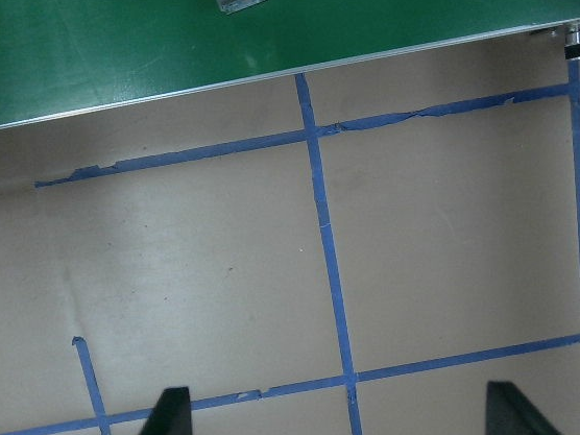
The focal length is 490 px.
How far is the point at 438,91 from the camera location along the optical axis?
0.425m

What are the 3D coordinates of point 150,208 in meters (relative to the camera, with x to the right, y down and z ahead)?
(-0.126, -0.008, 0.441)

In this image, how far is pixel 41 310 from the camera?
45.7 centimetres

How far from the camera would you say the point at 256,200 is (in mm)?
441

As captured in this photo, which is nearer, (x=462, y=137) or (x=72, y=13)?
(x=72, y=13)

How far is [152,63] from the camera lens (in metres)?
0.350

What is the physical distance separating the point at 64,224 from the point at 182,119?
0.144 meters

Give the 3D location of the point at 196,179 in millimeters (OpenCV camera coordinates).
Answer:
(-84, -34, 437)

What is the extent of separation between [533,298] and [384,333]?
147 millimetres

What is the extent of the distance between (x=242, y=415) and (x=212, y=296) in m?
0.126

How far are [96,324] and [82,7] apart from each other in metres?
0.277

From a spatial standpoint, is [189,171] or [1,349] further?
[1,349]

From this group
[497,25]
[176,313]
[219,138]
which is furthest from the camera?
[176,313]

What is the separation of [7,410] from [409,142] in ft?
1.514

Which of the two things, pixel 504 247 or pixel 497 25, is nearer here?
pixel 497 25

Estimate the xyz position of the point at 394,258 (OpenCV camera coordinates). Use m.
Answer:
(0.098, 0.038, 0.452)

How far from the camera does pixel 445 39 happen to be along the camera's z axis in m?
0.346

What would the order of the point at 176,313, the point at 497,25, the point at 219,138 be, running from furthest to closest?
the point at 176,313
the point at 219,138
the point at 497,25

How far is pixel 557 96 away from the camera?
42.6 cm

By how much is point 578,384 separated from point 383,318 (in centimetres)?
21.2

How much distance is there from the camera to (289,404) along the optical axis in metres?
0.477

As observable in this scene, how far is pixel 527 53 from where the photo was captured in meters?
0.420

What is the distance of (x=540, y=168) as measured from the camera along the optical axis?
43.8 cm
